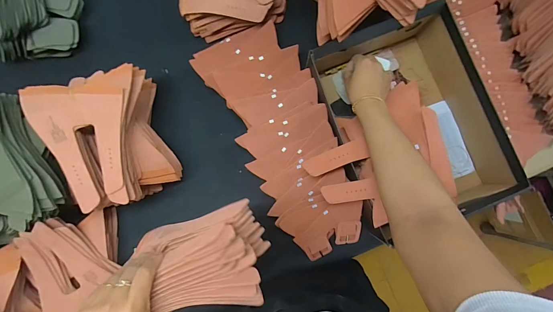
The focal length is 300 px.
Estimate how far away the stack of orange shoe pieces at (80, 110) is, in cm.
51.3
